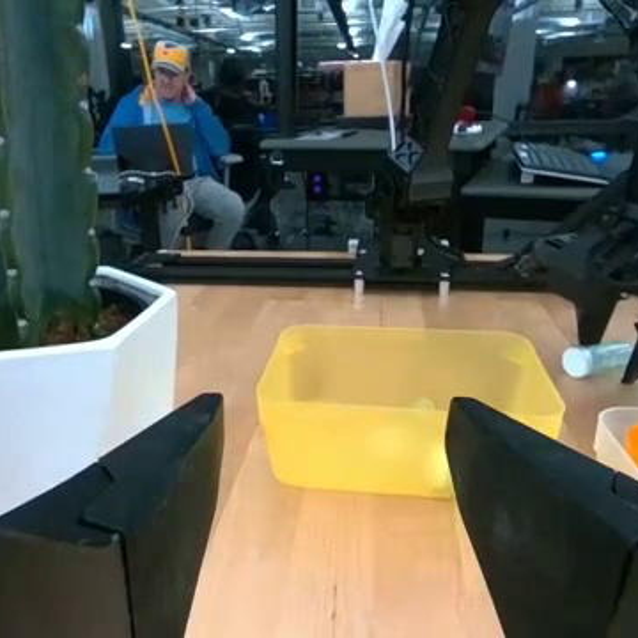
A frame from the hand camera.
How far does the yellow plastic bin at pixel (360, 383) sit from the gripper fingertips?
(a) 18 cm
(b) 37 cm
(b) 37 cm
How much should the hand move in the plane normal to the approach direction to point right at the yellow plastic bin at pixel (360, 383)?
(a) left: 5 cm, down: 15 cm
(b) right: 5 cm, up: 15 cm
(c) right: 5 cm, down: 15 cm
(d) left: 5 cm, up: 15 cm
(c) right: 5 cm, down: 15 cm
